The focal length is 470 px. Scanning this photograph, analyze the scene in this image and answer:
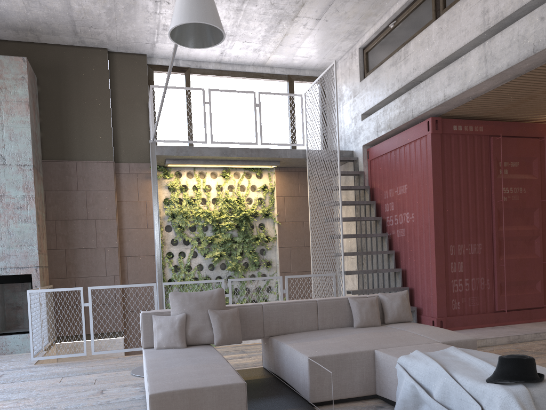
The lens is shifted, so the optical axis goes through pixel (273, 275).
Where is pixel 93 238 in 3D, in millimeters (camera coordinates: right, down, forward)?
(-3165, -644, 8224)

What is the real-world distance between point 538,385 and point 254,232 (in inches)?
278

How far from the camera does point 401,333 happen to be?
4656mm

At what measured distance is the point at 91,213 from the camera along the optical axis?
26.9 feet

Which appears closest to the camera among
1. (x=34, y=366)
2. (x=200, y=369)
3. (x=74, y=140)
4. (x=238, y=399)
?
(x=238, y=399)

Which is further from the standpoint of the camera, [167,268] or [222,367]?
[167,268]

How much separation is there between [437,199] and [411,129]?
48.2 inches

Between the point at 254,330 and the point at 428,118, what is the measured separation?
14.2 ft

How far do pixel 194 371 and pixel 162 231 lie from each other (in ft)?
18.8

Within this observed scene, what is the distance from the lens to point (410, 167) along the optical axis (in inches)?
287

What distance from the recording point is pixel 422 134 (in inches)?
271

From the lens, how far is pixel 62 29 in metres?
7.53

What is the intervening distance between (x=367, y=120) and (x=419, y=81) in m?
1.39

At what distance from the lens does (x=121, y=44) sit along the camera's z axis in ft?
26.7

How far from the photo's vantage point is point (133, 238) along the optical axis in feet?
28.0

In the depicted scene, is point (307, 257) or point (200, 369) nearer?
point (200, 369)

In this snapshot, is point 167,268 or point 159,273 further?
point 167,268

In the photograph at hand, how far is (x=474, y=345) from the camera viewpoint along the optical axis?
14.2ft

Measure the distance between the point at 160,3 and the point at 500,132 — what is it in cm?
542

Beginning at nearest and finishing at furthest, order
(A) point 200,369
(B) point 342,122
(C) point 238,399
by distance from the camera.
1. (C) point 238,399
2. (A) point 200,369
3. (B) point 342,122

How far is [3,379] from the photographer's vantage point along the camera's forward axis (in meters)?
5.51

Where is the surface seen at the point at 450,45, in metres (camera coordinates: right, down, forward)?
(2.30, -2.98, 6.06)

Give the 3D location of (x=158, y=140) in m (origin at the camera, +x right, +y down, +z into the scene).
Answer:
(-1.91, -2.24, 7.79)
